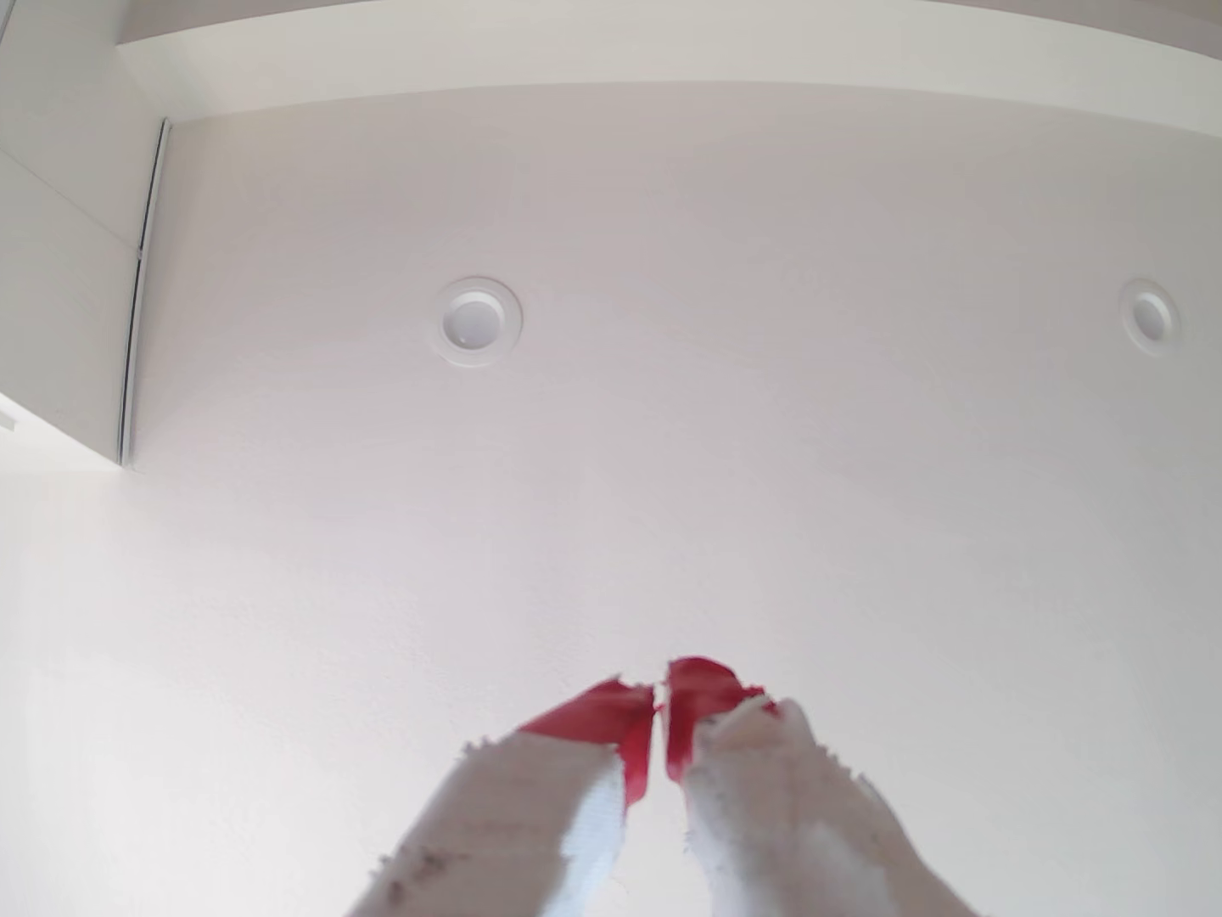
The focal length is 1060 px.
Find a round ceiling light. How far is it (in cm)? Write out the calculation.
Pixel: (476, 326)
Endpoints: (466, 366), (488, 278)
Size in the image = sqrt((488 - 466)^2 + (366 - 278)^2) = 91 px
Actual size: about 5.0 cm
Depth = focal length * actual size / size in the image = 1060 * 5.0 / 91 = 58.2 cm
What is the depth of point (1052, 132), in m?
0.55
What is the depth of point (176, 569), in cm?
53.5
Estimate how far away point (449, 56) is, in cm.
54.8
